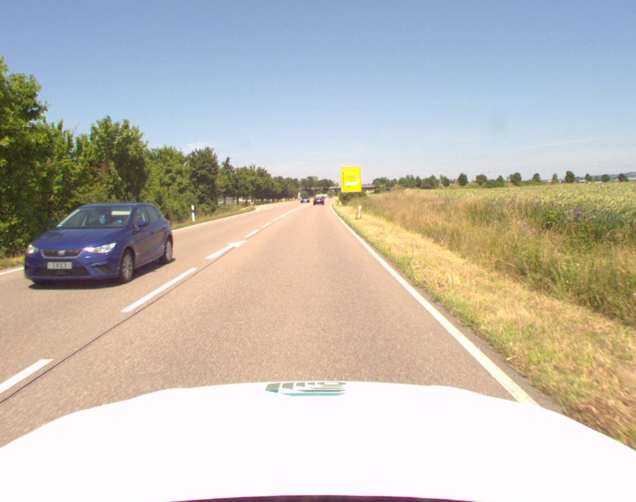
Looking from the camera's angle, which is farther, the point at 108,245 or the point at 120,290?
the point at 108,245

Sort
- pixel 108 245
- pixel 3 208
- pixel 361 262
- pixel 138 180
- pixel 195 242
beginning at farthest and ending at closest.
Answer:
pixel 138 180 > pixel 195 242 > pixel 3 208 > pixel 361 262 > pixel 108 245

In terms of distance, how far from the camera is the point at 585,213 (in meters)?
11.8

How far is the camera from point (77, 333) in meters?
5.71

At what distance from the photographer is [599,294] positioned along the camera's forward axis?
24.0ft

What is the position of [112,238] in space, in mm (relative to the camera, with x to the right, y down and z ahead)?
(-4018, -251, 9500)

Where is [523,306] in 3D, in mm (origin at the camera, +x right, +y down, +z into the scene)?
(2792, 722, 7078)

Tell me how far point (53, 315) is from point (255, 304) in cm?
265

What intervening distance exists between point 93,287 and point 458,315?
19.6 feet

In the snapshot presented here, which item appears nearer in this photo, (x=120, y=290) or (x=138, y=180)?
(x=120, y=290)

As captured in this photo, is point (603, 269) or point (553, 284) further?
point (553, 284)

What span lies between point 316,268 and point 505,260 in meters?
3.97

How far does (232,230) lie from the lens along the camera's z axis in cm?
2226

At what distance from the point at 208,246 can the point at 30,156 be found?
6.44 meters

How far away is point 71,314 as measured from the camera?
654cm

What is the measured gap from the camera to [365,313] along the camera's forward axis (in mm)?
6583

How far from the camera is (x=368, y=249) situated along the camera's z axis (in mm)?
14054

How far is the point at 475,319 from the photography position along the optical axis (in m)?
6.02

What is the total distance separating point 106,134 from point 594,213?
19.2 m

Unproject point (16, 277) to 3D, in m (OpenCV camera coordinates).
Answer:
(-6.00, 0.49, 9.72)

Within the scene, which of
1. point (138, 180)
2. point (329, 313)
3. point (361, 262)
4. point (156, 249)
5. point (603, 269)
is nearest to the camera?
point (329, 313)

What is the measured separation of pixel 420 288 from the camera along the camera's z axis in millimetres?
8239

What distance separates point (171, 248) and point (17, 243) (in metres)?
5.90
